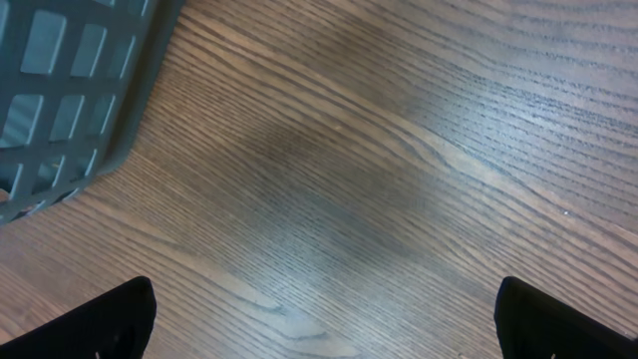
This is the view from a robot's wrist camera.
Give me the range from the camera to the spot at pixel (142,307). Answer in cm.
8.9
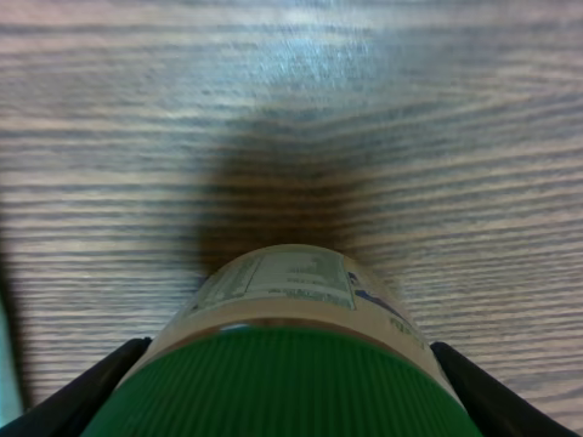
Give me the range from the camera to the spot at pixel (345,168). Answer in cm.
11.7
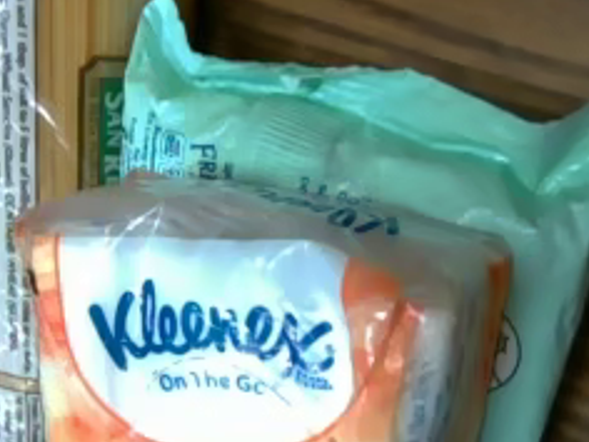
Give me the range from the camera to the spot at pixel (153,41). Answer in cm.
12.9
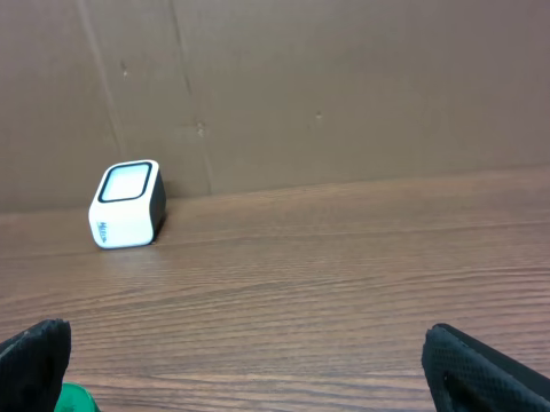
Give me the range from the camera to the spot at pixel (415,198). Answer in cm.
54.2
